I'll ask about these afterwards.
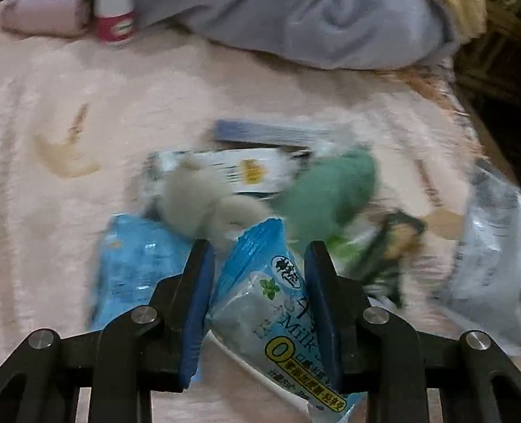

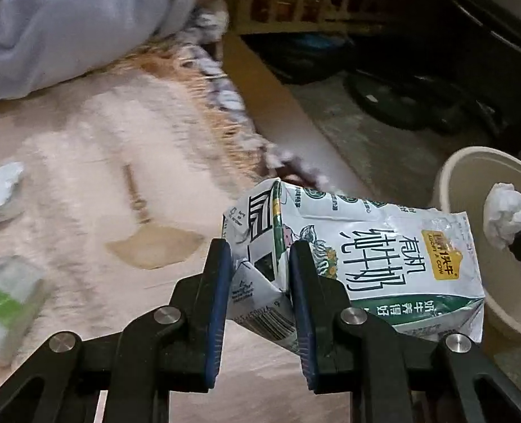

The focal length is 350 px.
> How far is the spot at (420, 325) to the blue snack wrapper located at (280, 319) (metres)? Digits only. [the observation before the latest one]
0.206
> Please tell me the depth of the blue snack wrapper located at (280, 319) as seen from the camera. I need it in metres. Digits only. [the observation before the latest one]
0.101
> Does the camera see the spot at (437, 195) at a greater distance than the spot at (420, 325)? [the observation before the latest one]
yes
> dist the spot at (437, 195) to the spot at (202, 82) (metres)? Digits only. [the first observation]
0.293
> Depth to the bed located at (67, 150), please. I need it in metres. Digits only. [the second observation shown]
0.292
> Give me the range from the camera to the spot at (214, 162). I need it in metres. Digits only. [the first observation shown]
0.294
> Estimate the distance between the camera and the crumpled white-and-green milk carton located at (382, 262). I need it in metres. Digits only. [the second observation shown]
0.136
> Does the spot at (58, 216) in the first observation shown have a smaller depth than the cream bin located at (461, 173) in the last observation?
yes
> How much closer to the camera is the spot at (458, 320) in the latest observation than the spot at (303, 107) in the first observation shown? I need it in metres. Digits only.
0.251
